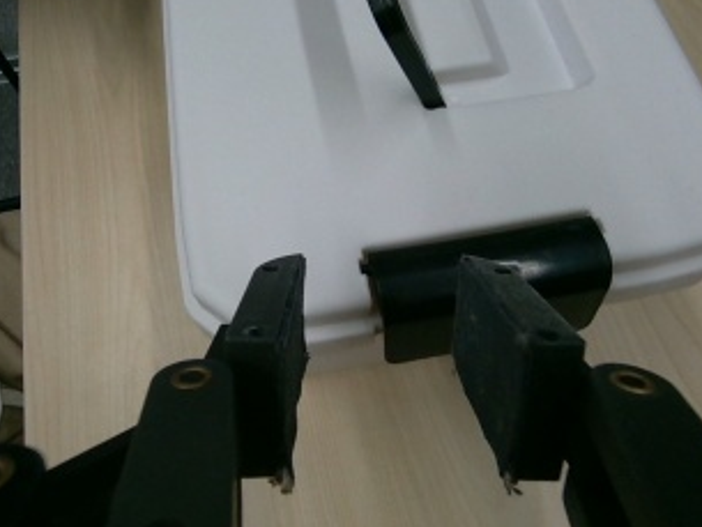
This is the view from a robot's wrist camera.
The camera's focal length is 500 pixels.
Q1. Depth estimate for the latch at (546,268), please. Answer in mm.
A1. Depth: 145 millimetres.

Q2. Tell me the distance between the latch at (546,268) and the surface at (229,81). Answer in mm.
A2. Best guess: 117 millimetres.

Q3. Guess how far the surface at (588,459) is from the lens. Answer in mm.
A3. 68 millimetres.

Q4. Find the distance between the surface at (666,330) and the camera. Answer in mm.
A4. Close to 288 millimetres.

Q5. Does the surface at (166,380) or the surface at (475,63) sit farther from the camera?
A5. I'd go with the surface at (475,63).

